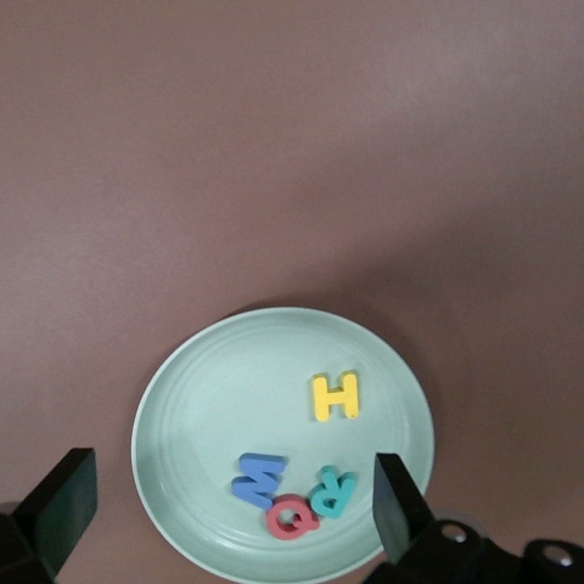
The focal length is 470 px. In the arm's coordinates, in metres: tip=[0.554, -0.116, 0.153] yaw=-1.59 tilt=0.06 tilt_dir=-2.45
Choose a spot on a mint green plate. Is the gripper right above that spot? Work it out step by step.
Mint green plate: pixel (229, 396)
Going straight down, the gripper lands at: (243, 358)
Gap right in the image ≈ -0.010 m
Gap up in the image ≈ -0.026 m
Image right, in the arm's axes = (cos(yaw), sin(yaw)) = (cos(-1.59), sin(-1.59)) = (-0.019, -1.000)
Image up, in the arm's axes = (-sin(yaw), cos(yaw)) = (1.000, -0.019)
Move = gap right * image right + gap up * image up = -0.010 * (-0.019, -1.000) + (-0.026) * (1.000, -0.019) = (-0.026, 0.010) m
New position = tip + move = (0.554, -0.116) + (-0.026, 0.010) = (0.528, -0.106) m
Length of the move = sqrt((-0.026)^2 + 0.010^2) = 0.028 m
Lined up (within 0.02 m)? 0.028 >= 0.02, so no
